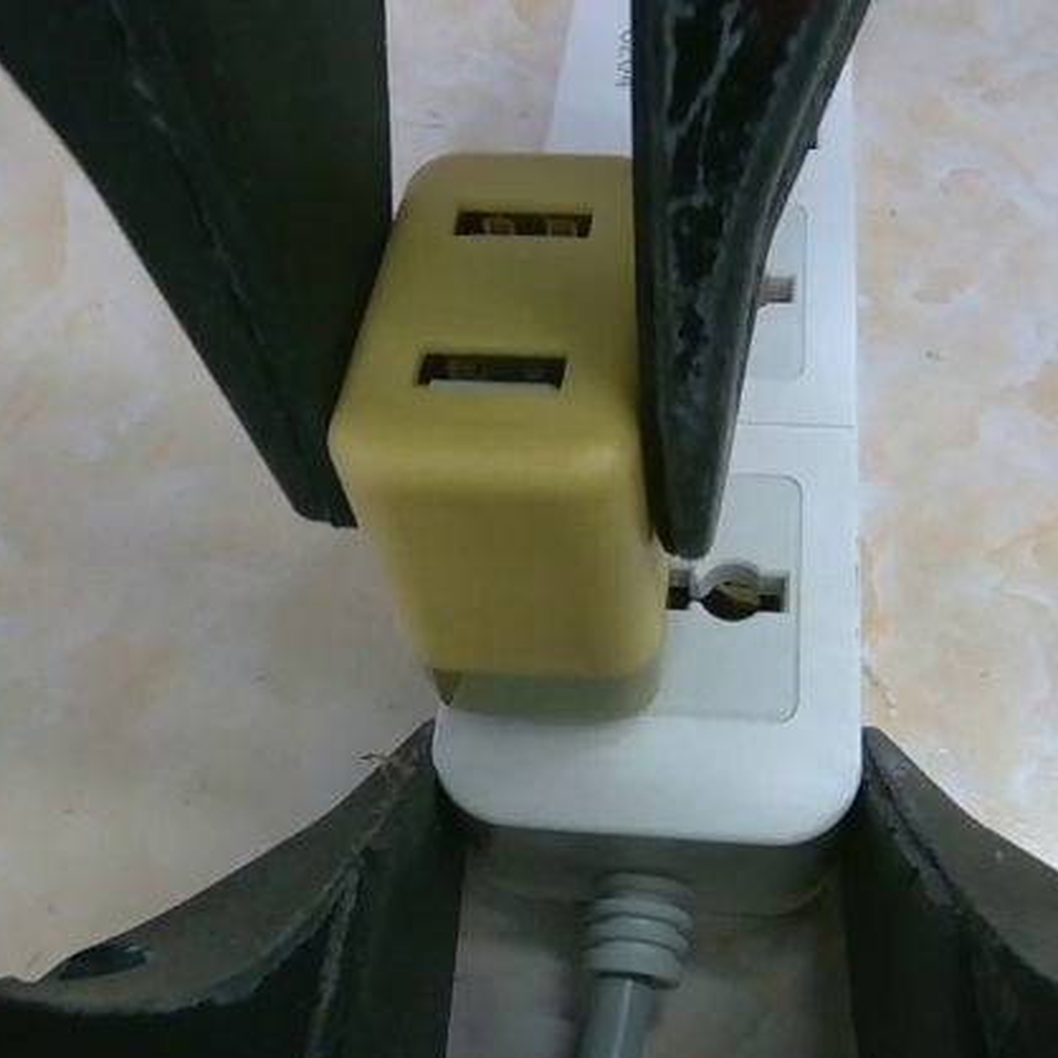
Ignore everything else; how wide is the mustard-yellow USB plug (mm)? 24 millimetres
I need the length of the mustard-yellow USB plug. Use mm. 56 millimetres
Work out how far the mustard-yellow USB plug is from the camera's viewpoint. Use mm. 84 millimetres
